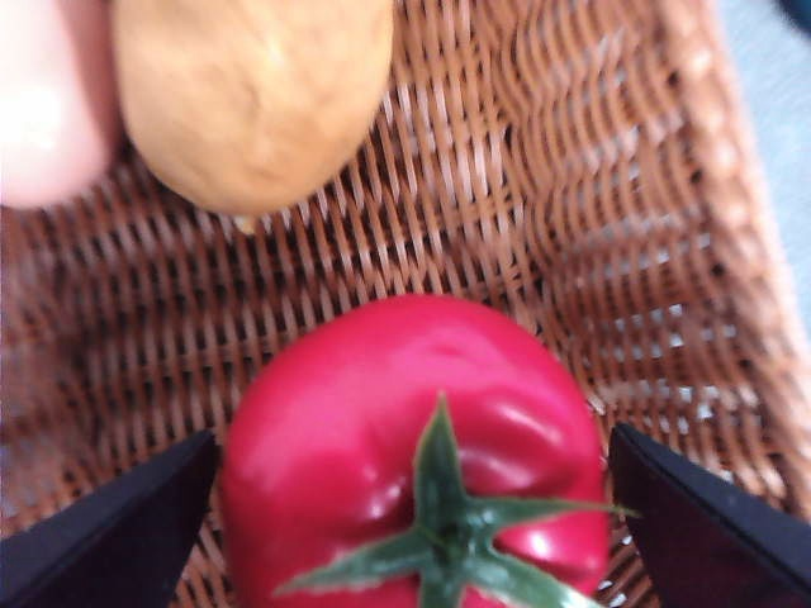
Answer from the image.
(1) Lining up with the pale pink fruit @ [44, 103] — what's the left/right and up/down move for the gripper in millimetres? Tell me briefly.
Solution: Correction is 81 mm to the left and 68 mm up.
(2) What's the depth of the tomato @ [407, 457] in this frame in millimetres? Tell me briefly.
Solution: Somewhere near 94 mm.
(3) Determine the axial distance between the fingertips and the pale pink fruit @ [44, 103]. I need it in millimetres. Tell me briefly.
Solution: Roughly 27 mm.
